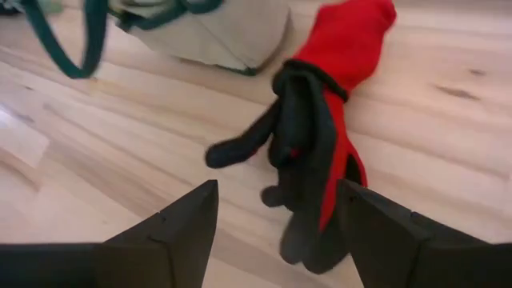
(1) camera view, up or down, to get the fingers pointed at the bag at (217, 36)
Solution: Move the hand up.
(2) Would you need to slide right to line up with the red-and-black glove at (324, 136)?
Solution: yep
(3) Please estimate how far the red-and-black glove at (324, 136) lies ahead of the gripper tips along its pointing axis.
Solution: Around 1.9 in forward.
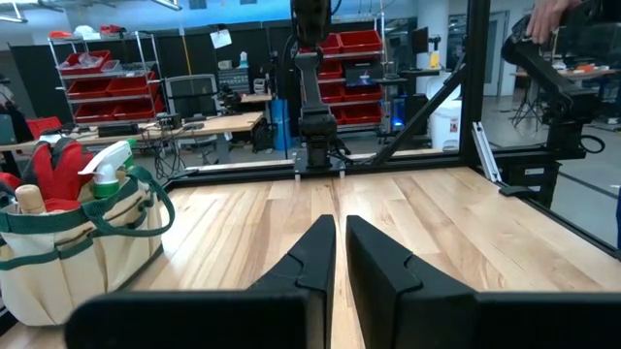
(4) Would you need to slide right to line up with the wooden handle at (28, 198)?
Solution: nope
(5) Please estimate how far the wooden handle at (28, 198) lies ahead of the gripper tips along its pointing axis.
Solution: Around 7.5 in forward.
